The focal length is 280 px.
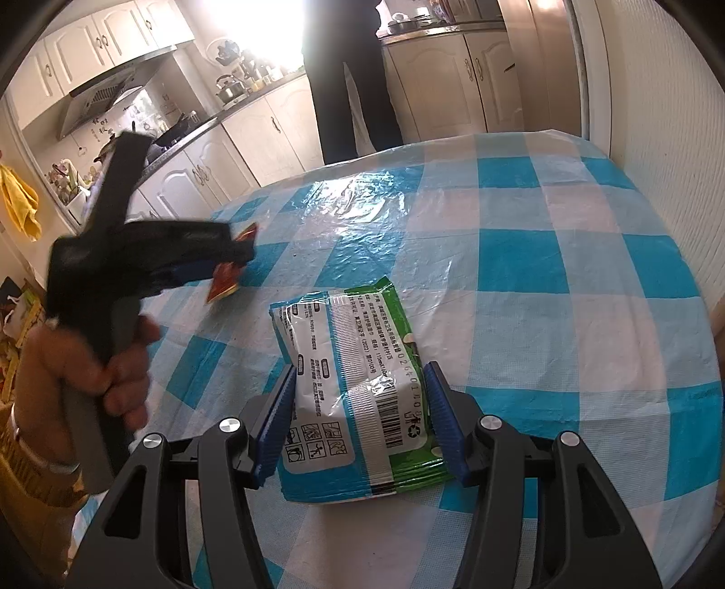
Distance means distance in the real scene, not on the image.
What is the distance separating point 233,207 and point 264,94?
1.506 meters

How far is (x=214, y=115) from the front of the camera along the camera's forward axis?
1588 millimetres

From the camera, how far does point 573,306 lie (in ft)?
0.388

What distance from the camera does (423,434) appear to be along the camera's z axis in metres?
0.101

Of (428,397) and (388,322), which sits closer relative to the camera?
(428,397)

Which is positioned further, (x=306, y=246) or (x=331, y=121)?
(x=331, y=121)

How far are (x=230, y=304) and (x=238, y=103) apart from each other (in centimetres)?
196.7

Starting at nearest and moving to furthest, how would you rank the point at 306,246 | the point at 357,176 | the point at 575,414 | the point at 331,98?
the point at 575,414, the point at 306,246, the point at 357,176, the point at 331,98

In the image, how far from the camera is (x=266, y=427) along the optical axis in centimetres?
7.6

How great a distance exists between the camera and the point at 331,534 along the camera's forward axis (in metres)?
0.090

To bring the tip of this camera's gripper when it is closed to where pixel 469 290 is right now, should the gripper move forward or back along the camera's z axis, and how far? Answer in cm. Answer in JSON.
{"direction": "forward", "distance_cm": 2.1}

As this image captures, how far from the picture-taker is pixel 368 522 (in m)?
0.091

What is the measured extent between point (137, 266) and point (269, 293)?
111mm

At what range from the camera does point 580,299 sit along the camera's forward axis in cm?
11.9

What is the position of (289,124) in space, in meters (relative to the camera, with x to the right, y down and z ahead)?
(-0.473, -1.115, 1.474)

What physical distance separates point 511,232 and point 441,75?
1.483 meters

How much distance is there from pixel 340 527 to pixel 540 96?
1076 mm

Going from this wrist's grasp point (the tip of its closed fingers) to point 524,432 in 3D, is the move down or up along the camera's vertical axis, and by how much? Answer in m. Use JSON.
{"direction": "down", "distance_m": 0.018}

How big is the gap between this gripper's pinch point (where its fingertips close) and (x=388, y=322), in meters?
0.028

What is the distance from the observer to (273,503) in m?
0.106

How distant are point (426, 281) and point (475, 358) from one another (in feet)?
0.193

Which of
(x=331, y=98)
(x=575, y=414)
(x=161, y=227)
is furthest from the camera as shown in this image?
(x=331, y=98)

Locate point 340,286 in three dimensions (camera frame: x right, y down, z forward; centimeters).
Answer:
(-1.6, -1.0, 18.8)

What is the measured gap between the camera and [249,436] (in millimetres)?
71

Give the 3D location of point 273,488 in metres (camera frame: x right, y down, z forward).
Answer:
(-0.046, 0.094, 0.112)

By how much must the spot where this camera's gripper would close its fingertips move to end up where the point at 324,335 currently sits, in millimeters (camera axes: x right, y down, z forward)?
(-20, -20, 3)
